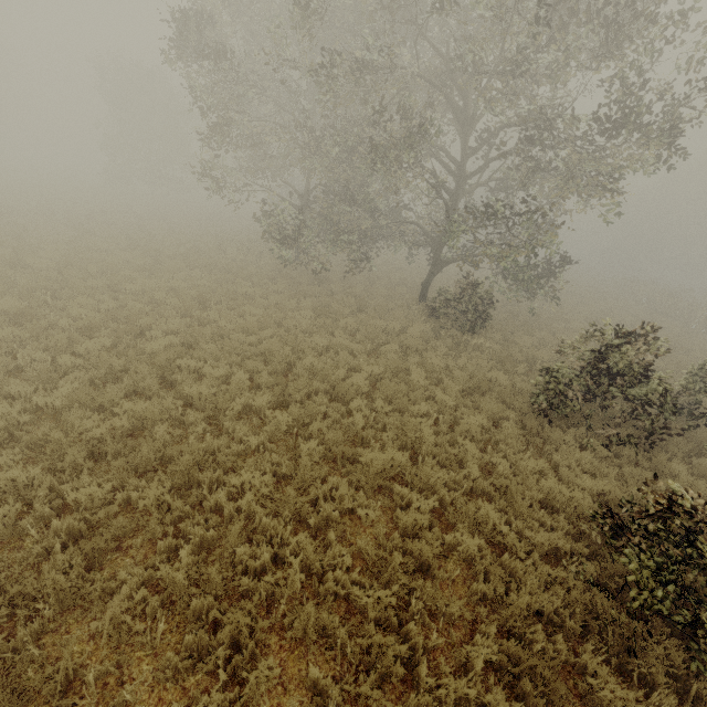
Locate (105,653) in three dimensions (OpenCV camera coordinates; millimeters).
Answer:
(-2571, 3109, 3664)

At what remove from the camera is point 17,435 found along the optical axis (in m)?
6.11

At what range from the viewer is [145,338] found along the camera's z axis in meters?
10.5

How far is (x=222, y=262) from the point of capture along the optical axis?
18.8 metres

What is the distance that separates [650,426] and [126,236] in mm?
24856

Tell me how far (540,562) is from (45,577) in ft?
21.4

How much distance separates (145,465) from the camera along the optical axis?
240 inches

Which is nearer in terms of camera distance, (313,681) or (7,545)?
(313,681)

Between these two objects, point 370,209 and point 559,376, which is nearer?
point 559,376

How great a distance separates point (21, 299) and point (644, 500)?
16.8 m

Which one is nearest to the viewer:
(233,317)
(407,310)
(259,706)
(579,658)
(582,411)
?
(259,706)

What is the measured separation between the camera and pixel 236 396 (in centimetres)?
800

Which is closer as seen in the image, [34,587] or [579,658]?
[34,587]

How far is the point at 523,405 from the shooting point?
960 cm

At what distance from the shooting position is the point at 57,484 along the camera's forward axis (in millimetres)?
5223

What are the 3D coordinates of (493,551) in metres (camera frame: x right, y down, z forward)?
(2.28, 3.23, 5.77)

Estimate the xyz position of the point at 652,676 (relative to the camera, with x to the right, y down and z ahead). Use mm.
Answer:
(3672, 3970, 4344)

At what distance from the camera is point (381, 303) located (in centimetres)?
1644

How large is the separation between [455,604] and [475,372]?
25.2 feet

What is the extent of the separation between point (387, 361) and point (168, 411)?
6423mm

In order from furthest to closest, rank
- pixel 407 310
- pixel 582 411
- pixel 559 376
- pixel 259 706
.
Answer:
1. pixel 407 310
2. pixel 582 411
3. pixel 559 376
4. pixel 259 706

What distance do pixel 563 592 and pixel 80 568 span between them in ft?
20.8

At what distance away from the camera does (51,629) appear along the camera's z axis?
13.0 feet
